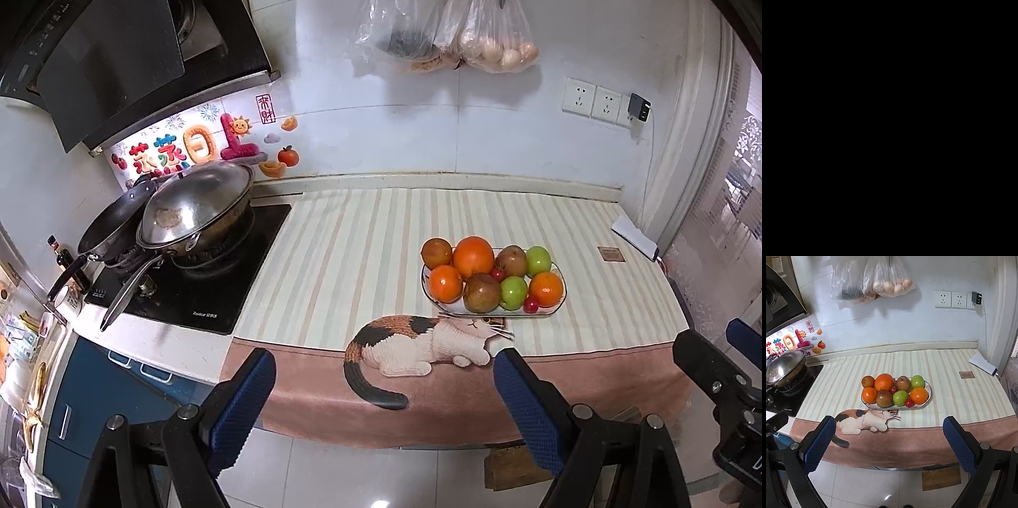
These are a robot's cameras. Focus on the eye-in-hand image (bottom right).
Input: Width across the brownish fruits at pixel x=884, y=398, please.
a) 0.026 meters
b) 0.056 meters
c) 0.012 meters
Output: b)
